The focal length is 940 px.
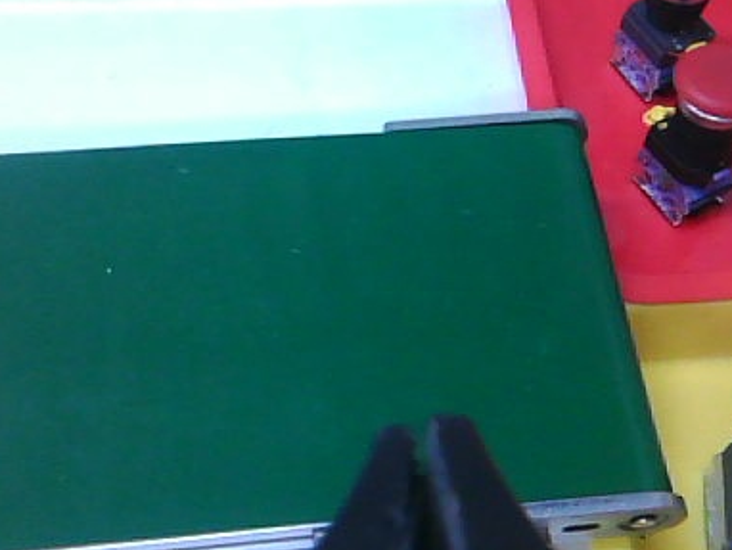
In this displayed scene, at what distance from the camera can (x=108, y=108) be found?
1.511ft

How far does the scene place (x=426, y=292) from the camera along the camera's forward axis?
32.4 centimetres

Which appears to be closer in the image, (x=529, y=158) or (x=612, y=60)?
(x=529, y=158)

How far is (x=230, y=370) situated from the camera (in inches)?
12.19

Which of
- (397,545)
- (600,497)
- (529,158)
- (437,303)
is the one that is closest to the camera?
(397,545)

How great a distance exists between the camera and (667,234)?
41.2 cm

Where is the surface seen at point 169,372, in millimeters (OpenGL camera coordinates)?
(-63, -31, -310)

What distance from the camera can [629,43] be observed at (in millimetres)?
445

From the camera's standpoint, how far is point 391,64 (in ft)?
1.554

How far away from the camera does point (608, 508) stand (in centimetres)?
28.3

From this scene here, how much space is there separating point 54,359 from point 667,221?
261 mm

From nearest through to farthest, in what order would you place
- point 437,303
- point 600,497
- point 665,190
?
point 600,497
point 437,303
point 665,190

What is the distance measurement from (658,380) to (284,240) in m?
0.162

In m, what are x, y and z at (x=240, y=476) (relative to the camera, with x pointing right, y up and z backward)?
(-0.038, -0.061, -0.291)

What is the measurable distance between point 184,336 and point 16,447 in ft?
0.195

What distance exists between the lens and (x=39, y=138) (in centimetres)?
45.1

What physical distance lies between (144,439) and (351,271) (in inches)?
3.42

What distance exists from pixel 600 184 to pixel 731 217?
59mm

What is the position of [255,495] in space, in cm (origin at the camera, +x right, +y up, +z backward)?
(-3.3, -6.6, -28.8)

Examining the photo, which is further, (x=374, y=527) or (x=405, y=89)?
(x=405, y=89)

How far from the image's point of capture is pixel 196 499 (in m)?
0.288

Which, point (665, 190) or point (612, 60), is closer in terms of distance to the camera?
point (665, 190)

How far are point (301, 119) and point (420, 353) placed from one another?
182 millimetres
